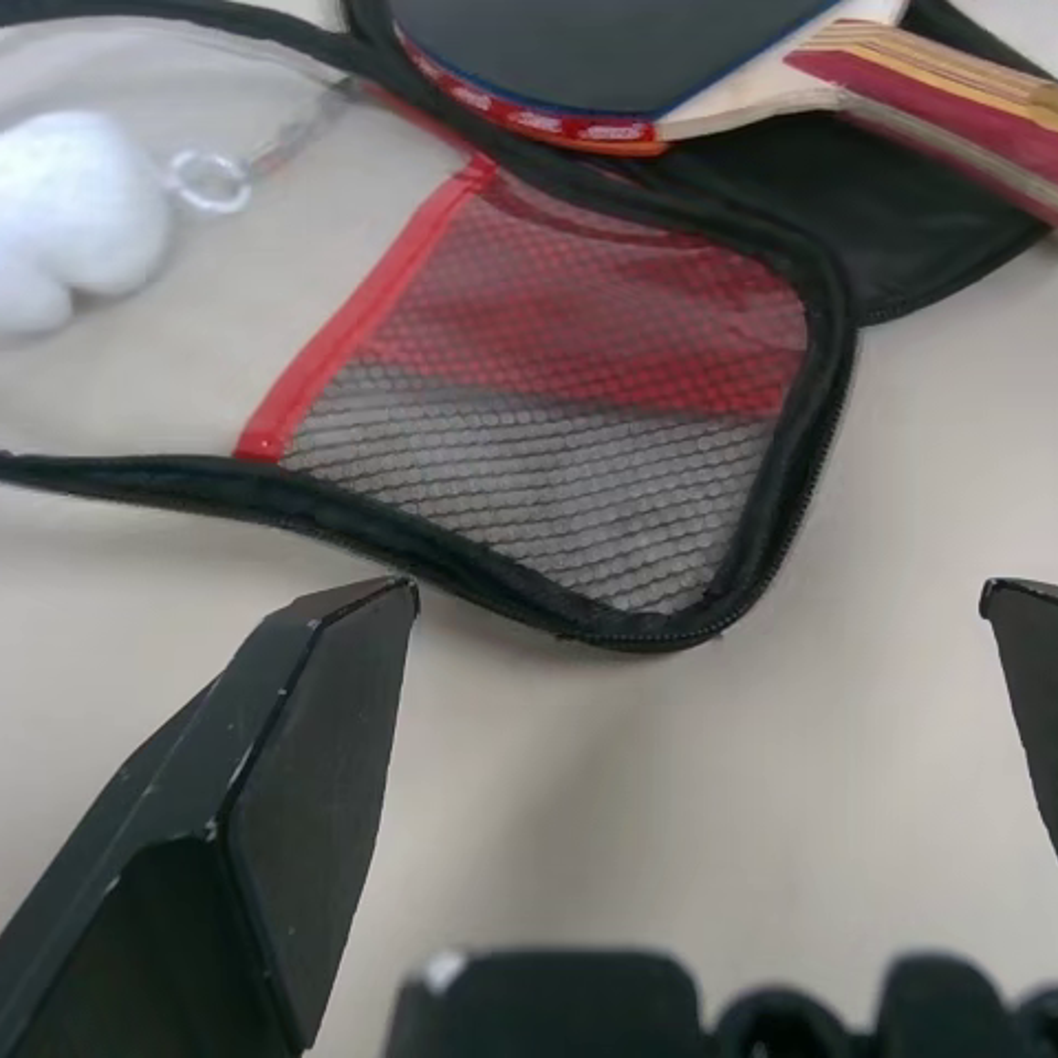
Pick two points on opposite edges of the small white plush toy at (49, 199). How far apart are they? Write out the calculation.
Physical size ≈ 4.6 cm
Opposite edges: (49, 115), (49, 329)
Size in the image = 329 - 115 = 214 px
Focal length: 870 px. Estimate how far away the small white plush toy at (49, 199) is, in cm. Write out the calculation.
Distance from the camera = focal length · physical size / size in the image = 870 · 4.6 / 214 = 18.7 cm
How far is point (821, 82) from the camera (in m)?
0.212
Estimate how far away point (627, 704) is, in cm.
15.4
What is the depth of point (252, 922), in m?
0.061
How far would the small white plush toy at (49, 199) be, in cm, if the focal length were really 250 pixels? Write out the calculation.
Distance from the camera = focal length · physical size / size in the image = 250 · 4.6 / 214 = 5.4 cm
